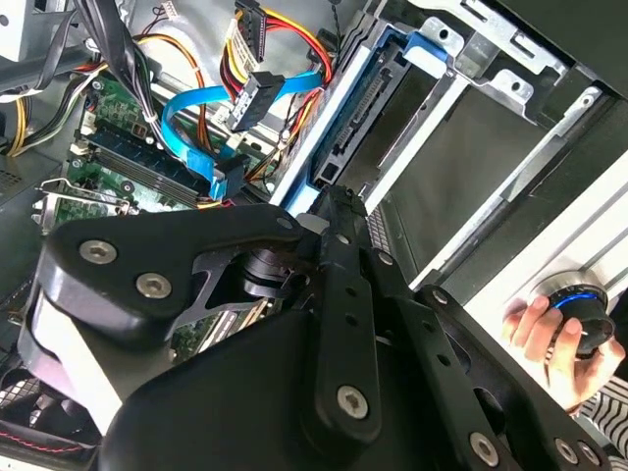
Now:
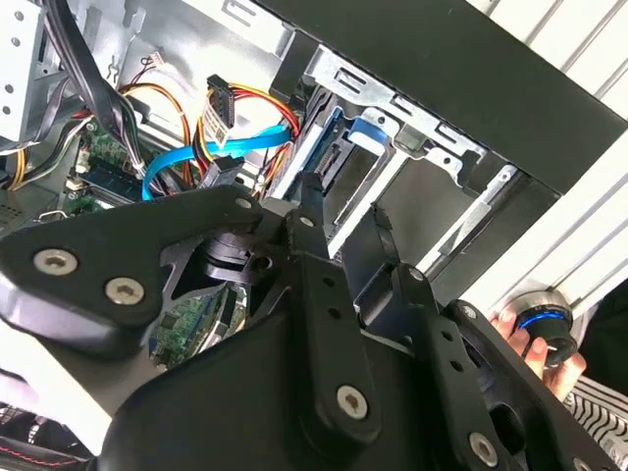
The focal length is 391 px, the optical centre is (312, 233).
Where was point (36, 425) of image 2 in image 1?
[38, 410]
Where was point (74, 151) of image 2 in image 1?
[79, 112]
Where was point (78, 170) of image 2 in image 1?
[83, 131]
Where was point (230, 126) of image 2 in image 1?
[259, 59]
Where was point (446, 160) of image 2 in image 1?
[515, 86]
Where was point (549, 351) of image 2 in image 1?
[581, 335]
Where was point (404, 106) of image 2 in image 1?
[477, 9]
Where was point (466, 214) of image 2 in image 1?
[535, 150]
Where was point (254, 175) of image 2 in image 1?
[273, 139]
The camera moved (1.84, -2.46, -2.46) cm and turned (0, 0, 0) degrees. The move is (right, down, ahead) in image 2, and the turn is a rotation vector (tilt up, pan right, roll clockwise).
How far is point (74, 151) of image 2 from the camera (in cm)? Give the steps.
Match in image 1: (79, 112)
Lens distortion: small
Corrected for the turn = (79, 112) rotated by (0, 0, 0) degrees = (79, 112)
Parallax in y = 112 − 151 = -39 px
Pixels from centre = 112 − 233 = -121 px
Depth = (focal length × move down − pixels from centre × move ahead) / parallax = (391 × (-2.46) − (-121) × (-2.46)) / (-39) = (-961.86 − 297.66) / (-39) = -1259.52 / (-39) = 32.3 cm
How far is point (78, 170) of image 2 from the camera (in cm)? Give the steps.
Match in image 1: (83, 131)
Lens distortion: small
Corrected for the turn = (83, 131) rotated by (0, 0, 0) degrees = (83, 131)
Parallax in y = 131 − 170 = -39 px
Pixels from centre = 131 − 233 = -102 px
Depth = (focal length × move down − pixels from centre × move ahead) / parallax = (391 × (-2.46) − (-102) × (-2.46)) / (-39) = (-961.86 − 250.92) / (-39) = -1212.78 / (-39) = 31.1 cm
